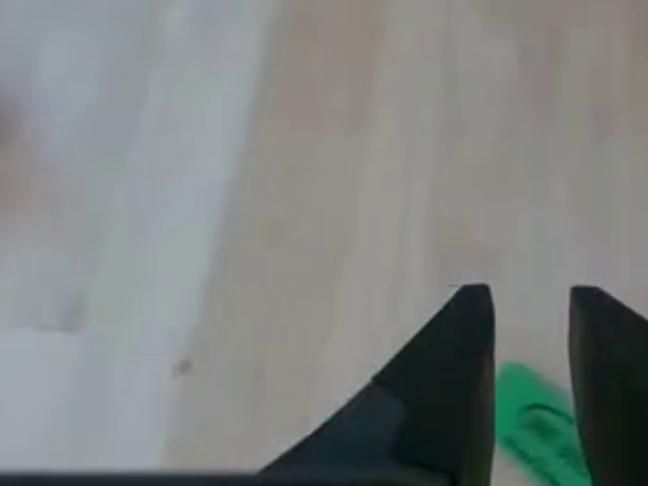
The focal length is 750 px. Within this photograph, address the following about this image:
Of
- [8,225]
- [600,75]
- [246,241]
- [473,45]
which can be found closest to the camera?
[600,75]

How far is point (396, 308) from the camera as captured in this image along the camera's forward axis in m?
0.211

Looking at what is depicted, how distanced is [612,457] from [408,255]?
0.135m

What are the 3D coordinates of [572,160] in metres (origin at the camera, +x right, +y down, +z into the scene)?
(0.068, -0.022, 0.197)

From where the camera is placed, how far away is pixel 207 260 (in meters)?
0.248

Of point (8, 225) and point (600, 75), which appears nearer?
point (600, 75)

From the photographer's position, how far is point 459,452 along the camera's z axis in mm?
64

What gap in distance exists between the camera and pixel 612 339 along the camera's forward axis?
0.271 ft

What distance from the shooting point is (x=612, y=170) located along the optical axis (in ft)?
0.624

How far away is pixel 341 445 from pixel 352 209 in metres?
0.165

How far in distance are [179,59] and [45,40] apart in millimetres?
72

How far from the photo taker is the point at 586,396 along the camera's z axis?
0.091 metres

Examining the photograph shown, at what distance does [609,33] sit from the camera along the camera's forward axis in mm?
201

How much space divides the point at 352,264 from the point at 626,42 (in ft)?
0.332

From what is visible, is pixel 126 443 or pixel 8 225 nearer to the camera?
pixel 126 443

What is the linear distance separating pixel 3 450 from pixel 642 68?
231 mm

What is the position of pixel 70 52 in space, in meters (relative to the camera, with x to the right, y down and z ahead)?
(-0.097, -0.075, 0.311)

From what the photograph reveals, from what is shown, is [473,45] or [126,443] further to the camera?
[126,443]

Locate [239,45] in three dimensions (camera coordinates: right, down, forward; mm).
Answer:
(-29, -70, 268)

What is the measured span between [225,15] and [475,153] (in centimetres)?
11.6

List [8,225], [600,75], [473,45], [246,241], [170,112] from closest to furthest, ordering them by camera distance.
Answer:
1. [600,75]
2. [473,45]
3. [246,241]
4. [170,112]
5. [8,225]

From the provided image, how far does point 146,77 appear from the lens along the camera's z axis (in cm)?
28.6

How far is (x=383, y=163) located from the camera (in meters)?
0.226
